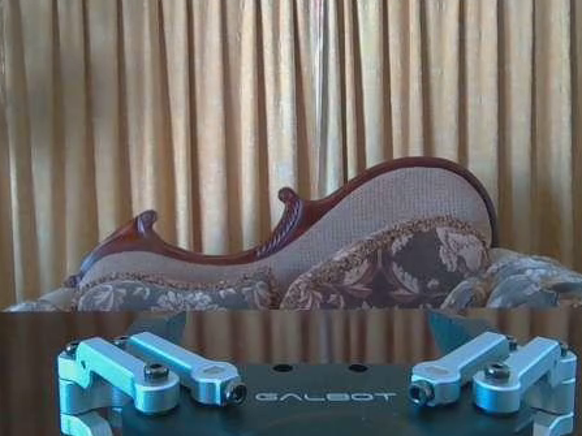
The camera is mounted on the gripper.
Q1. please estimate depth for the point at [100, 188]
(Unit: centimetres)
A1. Roughly 257.8 centimetres from the viewpoint.

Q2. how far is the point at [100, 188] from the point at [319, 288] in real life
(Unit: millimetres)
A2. Close to 1421 millimetres.

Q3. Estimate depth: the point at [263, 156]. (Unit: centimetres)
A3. About 252.8 centimetres.

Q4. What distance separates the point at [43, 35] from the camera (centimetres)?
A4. That's 250.2 centimetres.

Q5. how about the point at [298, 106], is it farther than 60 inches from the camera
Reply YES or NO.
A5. YES

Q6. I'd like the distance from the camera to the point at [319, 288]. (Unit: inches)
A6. Approximately 67.9 inches.

